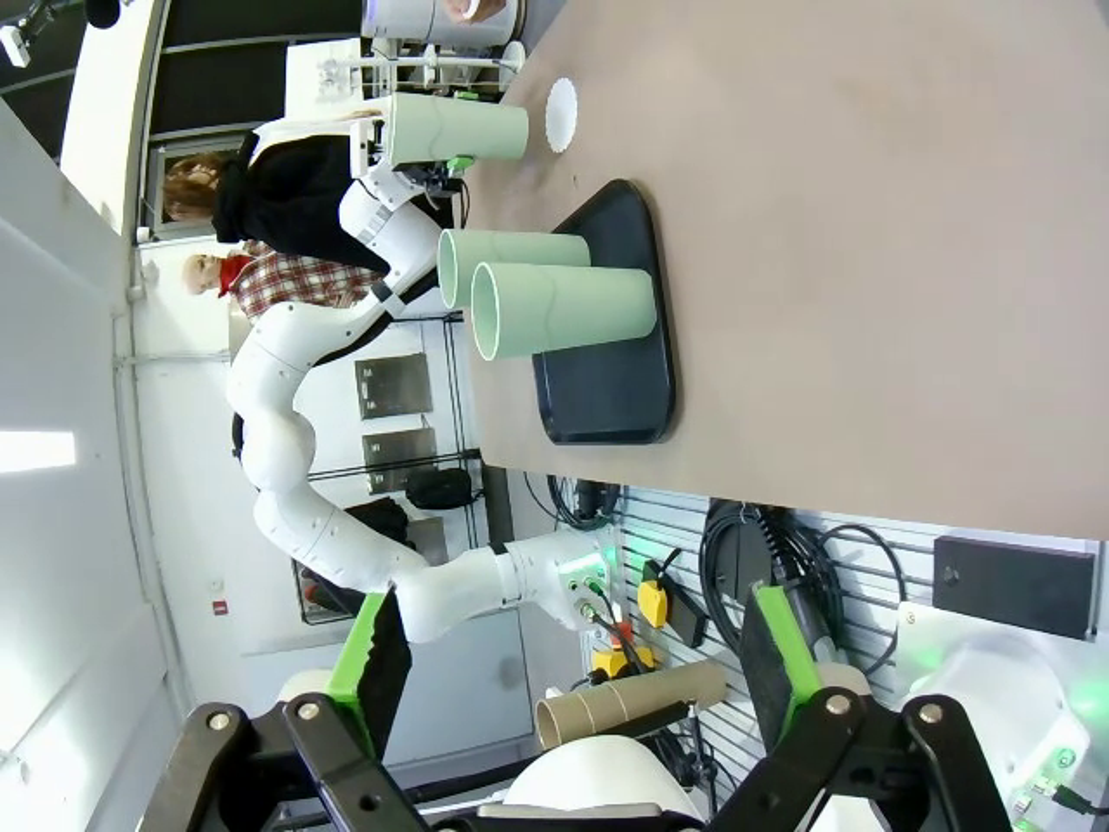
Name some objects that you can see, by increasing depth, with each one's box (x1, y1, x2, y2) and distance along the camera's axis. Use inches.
black box: [934, 536, 1095, 640], 13.6 in
black tray: [534, 180, 676, 444], 26.4 in
white round lid: [546, 78, 577, 153], 27.2 in
brown cardboard tube: [535, 660, 726, 751], 28.2 in

